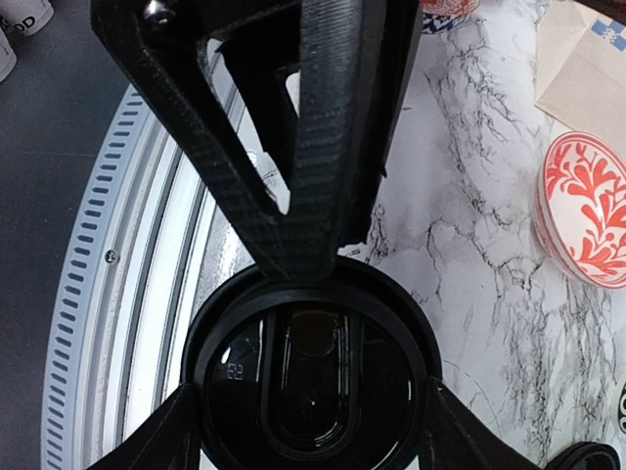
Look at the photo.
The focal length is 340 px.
The range from the camera to the spot at pixel (74, 212) is 9.5 inches.
A straight line from the spot at pixel (522, 443) to the spot at pixel (95, 239) would be 14.5 inches long.
Judging by eye, the spot at pixel (95, 239) is 9.2 inches from the camera.
From where the picture was taken, the spot at pixel (522, 443) is about 7.1 inches away.
